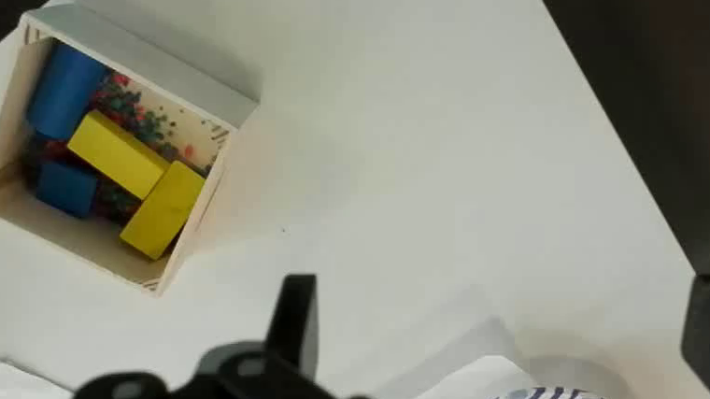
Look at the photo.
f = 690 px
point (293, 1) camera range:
44cm
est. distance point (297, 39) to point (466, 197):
15cm
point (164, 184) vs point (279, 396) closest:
Point (279, 396)
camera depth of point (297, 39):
44cm
